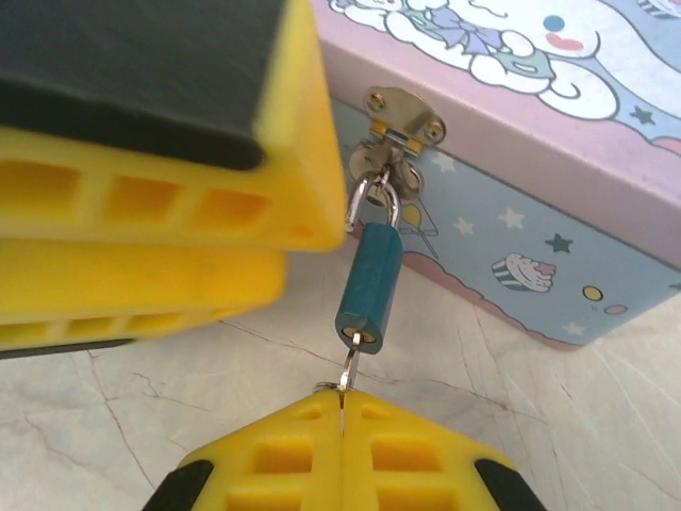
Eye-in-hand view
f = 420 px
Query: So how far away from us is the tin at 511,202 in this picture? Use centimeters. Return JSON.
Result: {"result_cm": 10.7}
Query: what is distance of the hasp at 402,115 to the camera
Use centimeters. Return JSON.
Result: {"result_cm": 10.3}
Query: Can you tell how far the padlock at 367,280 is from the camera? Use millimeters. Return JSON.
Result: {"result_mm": 108}
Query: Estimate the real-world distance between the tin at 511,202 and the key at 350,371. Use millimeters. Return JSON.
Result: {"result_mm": 60}
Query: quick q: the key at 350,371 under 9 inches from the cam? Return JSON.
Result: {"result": true}
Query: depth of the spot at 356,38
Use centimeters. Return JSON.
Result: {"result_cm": 10.0}
